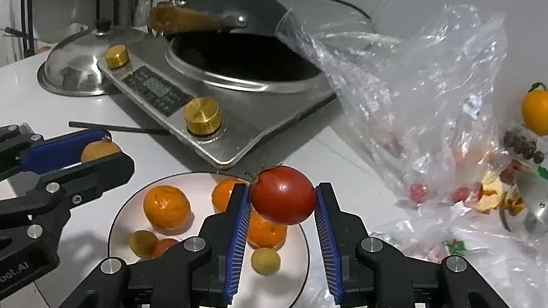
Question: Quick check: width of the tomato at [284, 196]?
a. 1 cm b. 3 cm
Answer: b. 3 cm

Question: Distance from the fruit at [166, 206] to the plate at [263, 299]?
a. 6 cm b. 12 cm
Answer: b. 12 cm

